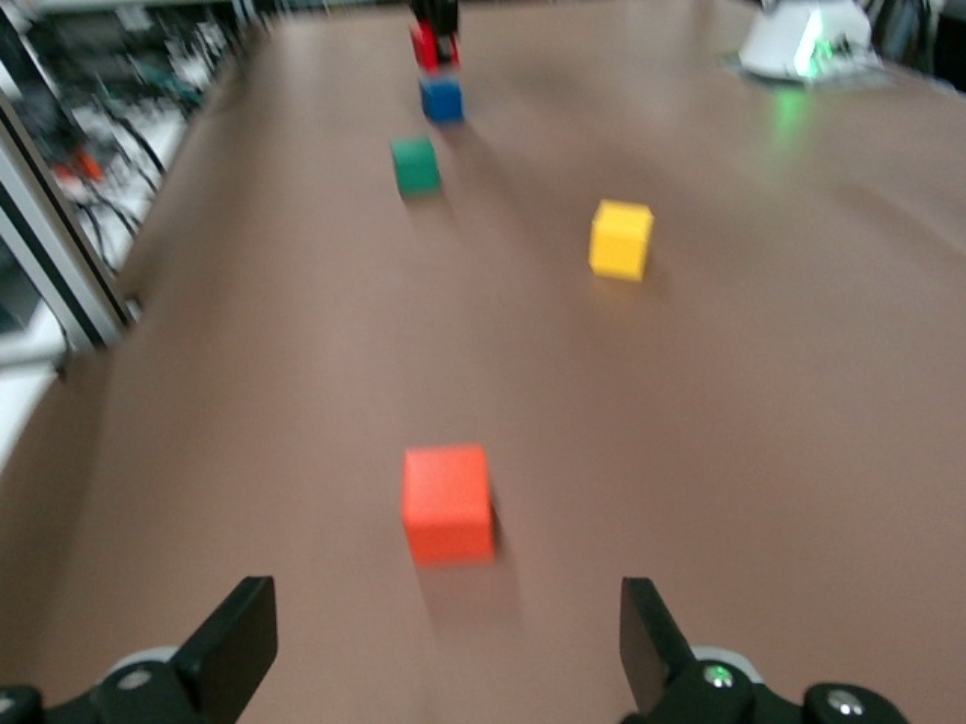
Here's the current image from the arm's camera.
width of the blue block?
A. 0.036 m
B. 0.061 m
B

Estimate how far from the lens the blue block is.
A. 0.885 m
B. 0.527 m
A

